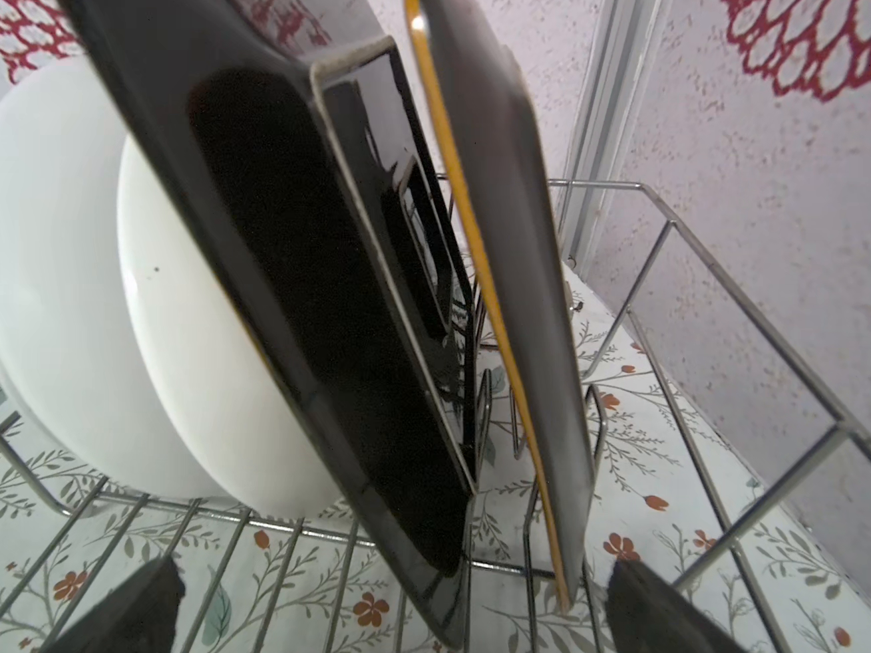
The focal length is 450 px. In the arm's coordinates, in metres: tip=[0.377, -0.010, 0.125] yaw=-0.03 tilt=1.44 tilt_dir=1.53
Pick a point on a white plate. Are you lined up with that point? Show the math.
White plate: at (40, 227)
Where the gripper would land if lowered straight down: below the picture
Gap right in the picture ≈ -0.118 m
Gap up in the picture ≈ 0.095 m
Picture right, in the arm's axes = (cos(yaw), sin(yaw)) = (cos(-0.03), sin(-0.03)) = (1.000, -0.030)
Picture up, in the arm's axes = (-sin(yaw), cos(yaw)) = (0.030, 1.000)
Move = gap right × picture right + gap up × picture up = -0.118 × (1.000, -0.030) + 0.095 × (0.030, 1.000) = (-0.115, 0.099) m
New position = tip + move = (0.377, -0.010) + (-0.115, 0.099) = (0.262, 0.089) m
Distance to move = √((-0.115)² + 0.099²) = 0.152 m
Lined up (within 0.02 m)? 0.152 ≥ 0.02, so no
